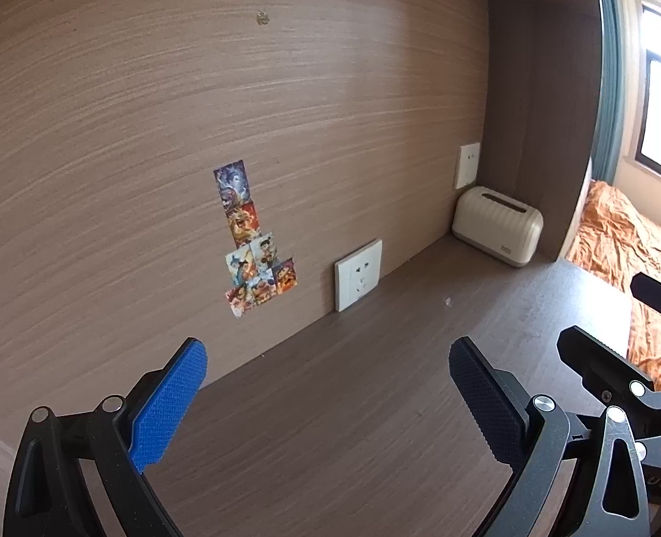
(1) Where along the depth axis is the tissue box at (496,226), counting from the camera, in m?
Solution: 0.482 m
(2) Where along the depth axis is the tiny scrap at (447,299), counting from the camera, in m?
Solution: 0.439 m
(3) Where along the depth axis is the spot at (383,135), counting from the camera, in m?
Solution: 0.334 m
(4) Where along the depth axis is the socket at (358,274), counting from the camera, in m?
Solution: 0.415 m
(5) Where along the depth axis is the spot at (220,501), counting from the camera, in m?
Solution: 0.219 m
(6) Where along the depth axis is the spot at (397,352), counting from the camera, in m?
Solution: 0.369 m
